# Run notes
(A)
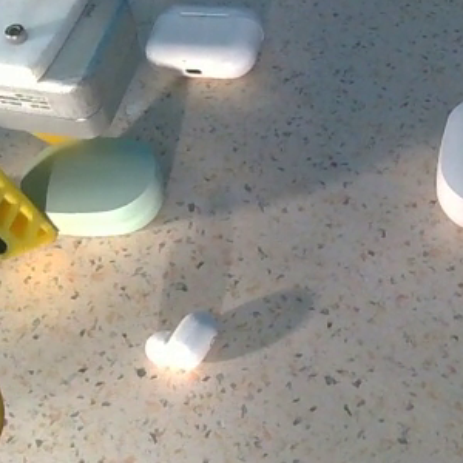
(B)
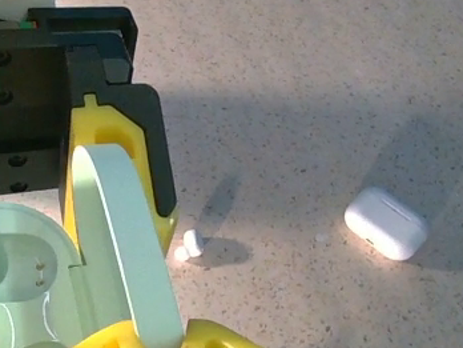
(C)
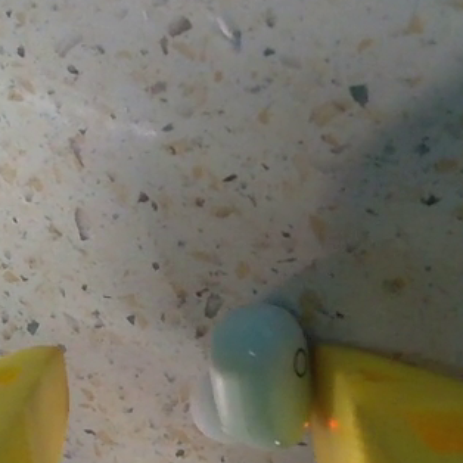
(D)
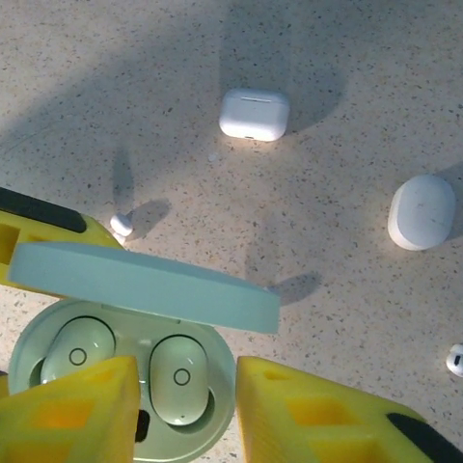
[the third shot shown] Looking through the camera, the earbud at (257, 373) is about 83 millimetres away.
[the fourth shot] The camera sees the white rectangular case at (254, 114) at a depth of 325 millimetres.
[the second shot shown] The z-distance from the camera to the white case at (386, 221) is 400 millimetres.
